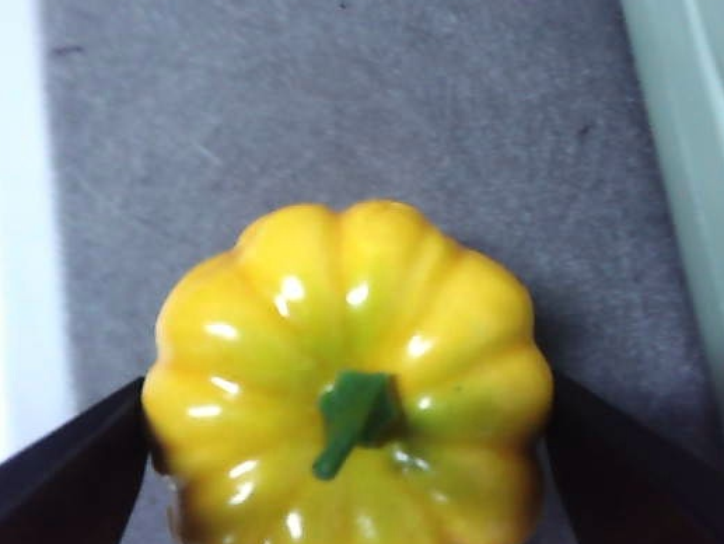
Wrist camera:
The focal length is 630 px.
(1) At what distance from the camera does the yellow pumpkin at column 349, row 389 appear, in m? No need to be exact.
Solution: Maybe 0.10 m.
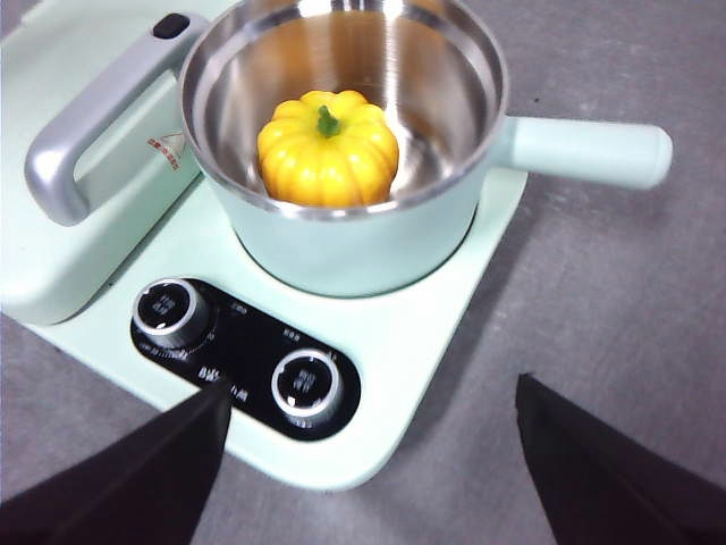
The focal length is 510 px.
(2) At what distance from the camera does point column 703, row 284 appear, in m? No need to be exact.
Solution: Maybe 0.34 m.
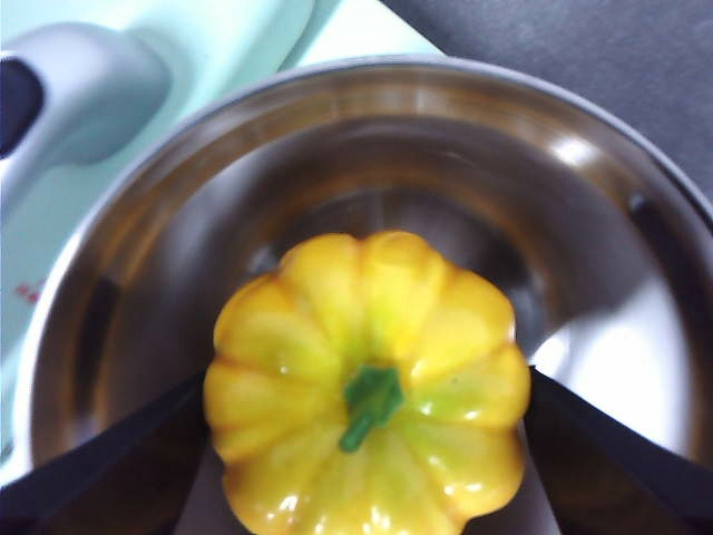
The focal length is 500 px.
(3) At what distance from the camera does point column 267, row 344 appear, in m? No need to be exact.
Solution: Maybe 0.10 m.
